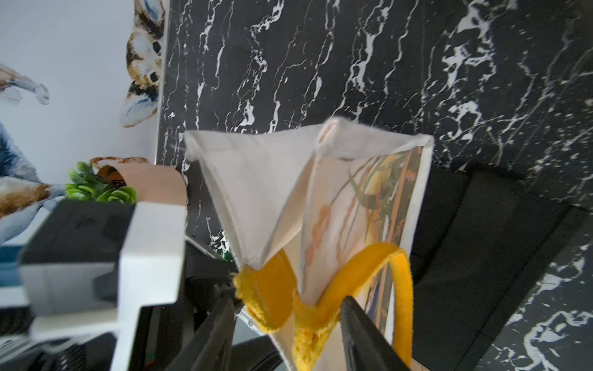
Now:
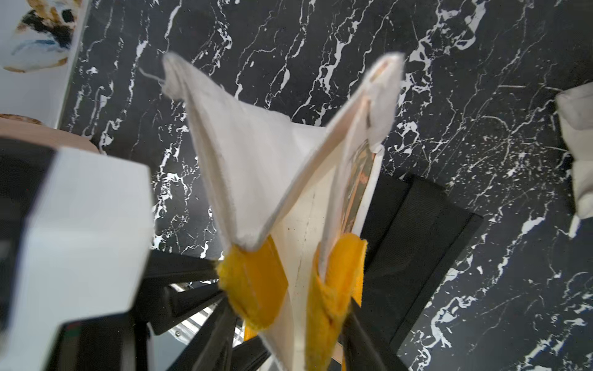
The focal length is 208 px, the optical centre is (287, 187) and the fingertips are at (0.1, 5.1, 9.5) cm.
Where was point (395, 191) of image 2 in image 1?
[454, 185]
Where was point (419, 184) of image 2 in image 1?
[482, 177]
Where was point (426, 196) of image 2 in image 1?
[491, 191]
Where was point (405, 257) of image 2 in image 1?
[470, 262]
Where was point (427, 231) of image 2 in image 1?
[499, 231]
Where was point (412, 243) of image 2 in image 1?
[478, 245]
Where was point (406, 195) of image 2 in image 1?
[466, 190]
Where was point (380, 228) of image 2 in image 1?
[439, 226]
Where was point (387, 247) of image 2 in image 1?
[446, 250]
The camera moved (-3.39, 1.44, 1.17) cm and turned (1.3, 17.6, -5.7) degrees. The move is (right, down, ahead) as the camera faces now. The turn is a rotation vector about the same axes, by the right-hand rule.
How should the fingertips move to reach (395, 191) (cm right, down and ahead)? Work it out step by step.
Same point in image 1: (454, 185)
Lens distortion: small
With the camera's turn undone = (454, 185) rotated by (-1.3, -17.6, 5.7) degrees = (367, 201)
Parallax in x = 367 - 395 = -28 px
Pixels from centre = 367 - 287 = 80 px
Depth = (focal length * move right - pixels from centre * move ahead) / parallax = (208 * (-3.39) - 80 * 1.17) / (-28) = (-705.12 - 93.6) / (-28) = -798.72 / (-28) = 28.5 cm
Right of the camera = (x - centre x) * depth / focal length = (395 - 287) * 28.5 / 208 = 14.8 cm
Down from the camera = (y - centre y) * depth / focal length = (191 - 187) * 28.5 / 208 = 0.5 cm
From the fingertips = (right, down, depth) - fingertips = (14.8, 0.5, 28.5) - (0.1, 5.1, 9.5) = (14.7, -4.6, 19.0) cm
Is that point where the fingertips would close? no
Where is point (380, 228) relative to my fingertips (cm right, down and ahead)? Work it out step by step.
Same point in image 1: (439, 226)
Lens distortion: small
With the camera's turn undone = (439, 226) rotated by (-1.3, -17.6, 5.7) degrees = (353, 235)
Parallax in x = 353 - 380 = -27 px
Pixels from centre = 353 - 287 = 66 px
Depth = (focal length * move right - pixels from centre * move ahead) / parallax = (208 * (-3.39) - 66 * 1.17) / (-27) = (-705.12 - 77.22) / (-27) = -782.34 / (-27) = 29.0 cm
Right of the camera ≈ 13.0 cm
Down from the camera ≈ 5.2 cm
From the fingertips = (right, down, depth) - fingertips = (13.0, 5.2, 29.0) - (0.1, 5.1, 9.5) = (12.9, 0.1, 19.5) cm
Is that point where the fingertips would close? no
